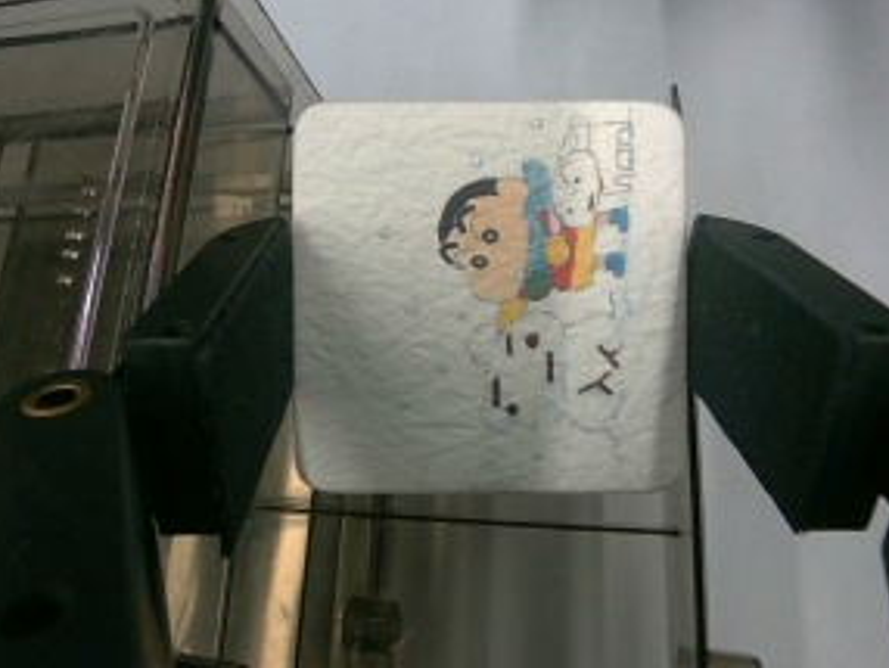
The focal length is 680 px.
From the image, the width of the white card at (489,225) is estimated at 6 centimeters.
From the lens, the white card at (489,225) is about 10 centimeters away.
